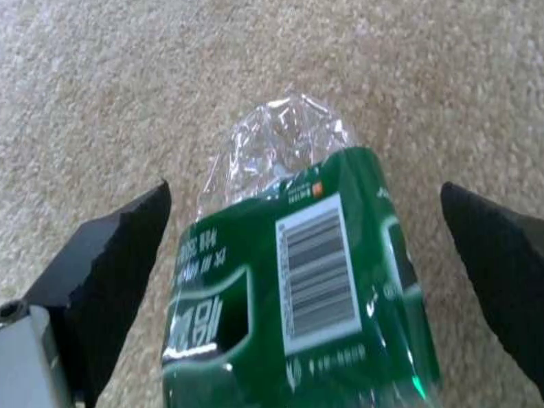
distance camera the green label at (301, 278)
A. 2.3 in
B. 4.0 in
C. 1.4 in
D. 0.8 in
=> B
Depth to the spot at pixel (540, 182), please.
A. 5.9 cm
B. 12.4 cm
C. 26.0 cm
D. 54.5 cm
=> B
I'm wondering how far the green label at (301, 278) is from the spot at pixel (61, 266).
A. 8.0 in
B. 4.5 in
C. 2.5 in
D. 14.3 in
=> C
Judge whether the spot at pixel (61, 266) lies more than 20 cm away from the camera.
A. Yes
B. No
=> B
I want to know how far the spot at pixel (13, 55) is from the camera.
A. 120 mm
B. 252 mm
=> B
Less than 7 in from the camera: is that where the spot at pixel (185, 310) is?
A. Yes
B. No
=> A
